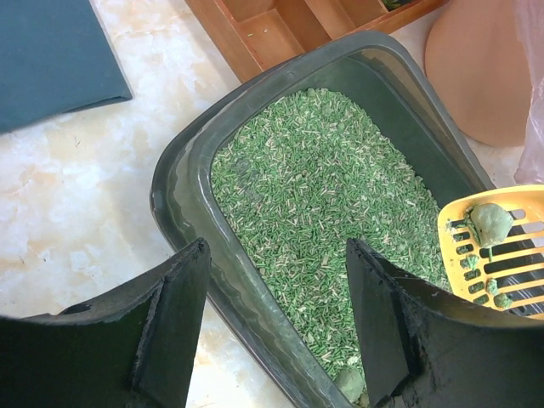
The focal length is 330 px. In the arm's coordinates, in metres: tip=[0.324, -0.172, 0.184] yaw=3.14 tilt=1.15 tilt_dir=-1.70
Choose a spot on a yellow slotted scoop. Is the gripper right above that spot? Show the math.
Yellow slotted scoop: pixel (505, 280)
Spot straight below the gripper: (252, 261)
Error right in the picture ≈ 0.154 m
Error up in the picture ≈ -0.013 m
Picture right, in the arm's axes = (cos(yaw), sin(yaw)) = (cos(3.14), sin(3.14)) = (-1.000, 0.002)
Picture up, in the arm's axes = (-sin(yaw), cos(yaw)) = (-0.002, -1.000)
Move = error right * picture right + error up * picture up = 0.154 * (-1.000, 0.002) + (-0.013) * (-0.002, -1.000) = (-0.154, 0.013) m
New position = tip + move = (0.324, -0.172) + (-0.154, 0.013) = (0.170, -0.159) m
Length of the move = sqrt((-0.154)^2 + 0.013^2) = 0.155 m
Lined up (within 0.02 m)? 0.155 >= 0.02, so no
